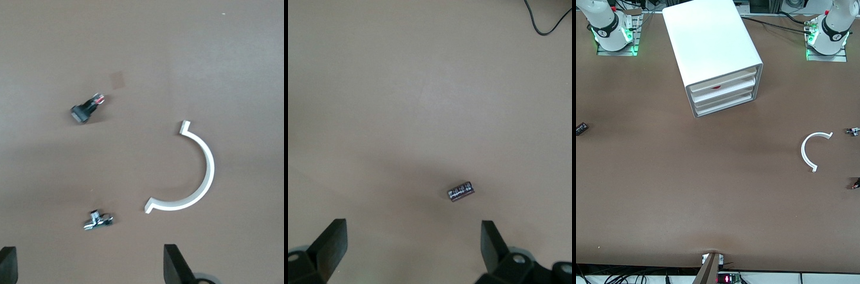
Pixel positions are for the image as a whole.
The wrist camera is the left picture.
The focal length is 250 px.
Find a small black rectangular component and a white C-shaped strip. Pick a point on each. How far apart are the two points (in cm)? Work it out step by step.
Small black rectangular component: at (86, 111), depth ~ 44.7 cm
White C-shaped strip: at (210, 172), depth ~ 47.3 cm
Gap across the image ~ 26.0 cm
Depth gap = 47.3 - 44.7 = 2.6 cm
Distance = sqrt(gap across the image**2 + depth gap**2) = sqrt(26.0**2 + 2.6**2) = 26.1 cm
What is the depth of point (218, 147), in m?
0.474
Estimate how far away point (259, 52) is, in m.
0.435
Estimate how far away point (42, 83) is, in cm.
47.6
